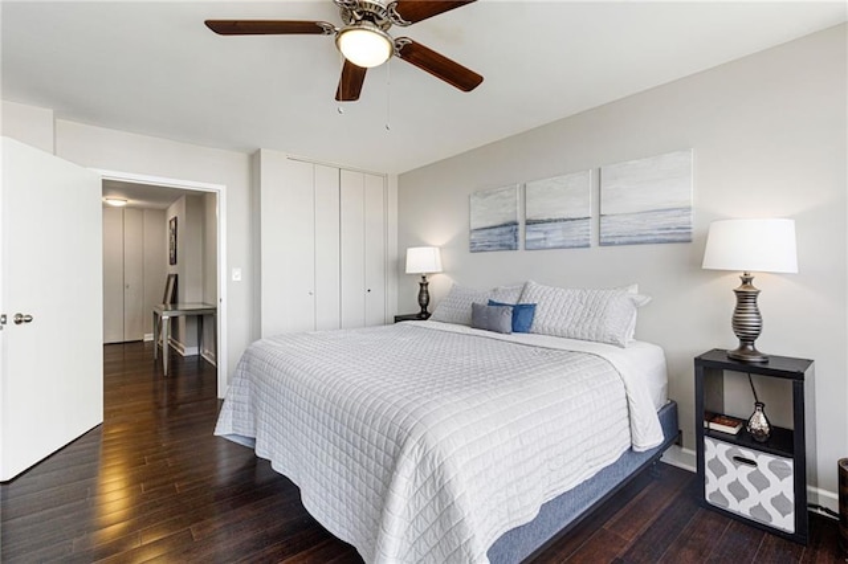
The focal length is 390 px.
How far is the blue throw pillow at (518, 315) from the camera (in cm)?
282.8
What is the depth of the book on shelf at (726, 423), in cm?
211.1
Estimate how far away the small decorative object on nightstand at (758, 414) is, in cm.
198.8
